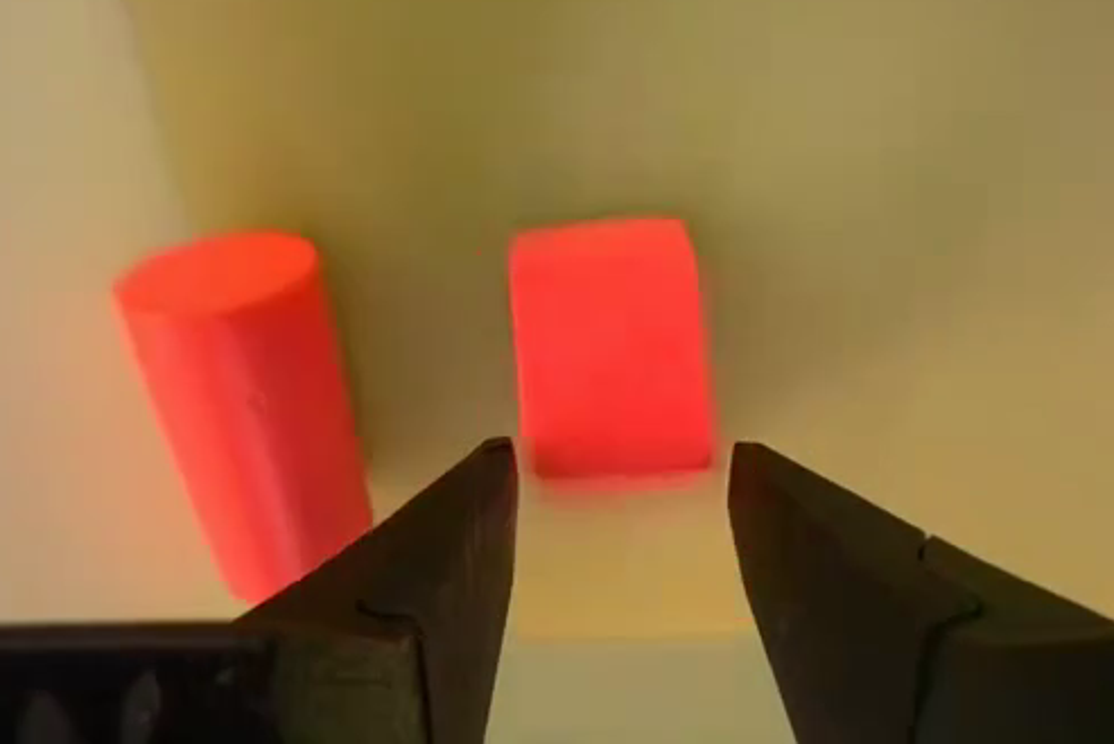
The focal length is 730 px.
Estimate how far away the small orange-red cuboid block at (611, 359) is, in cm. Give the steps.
Physical size ≈ 4.1 cm
Opposite edges: (602, 219), (621, 488)
Size in the image = √((621 - 602)² + (488 - 219)²) = 270 px
Distance from the camera = focal length × physical size / size in the image = 730 × 4.1 / 270 = 11.1 cm
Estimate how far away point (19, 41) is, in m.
0.109
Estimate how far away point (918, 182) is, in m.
0.115
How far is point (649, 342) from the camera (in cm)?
10.3
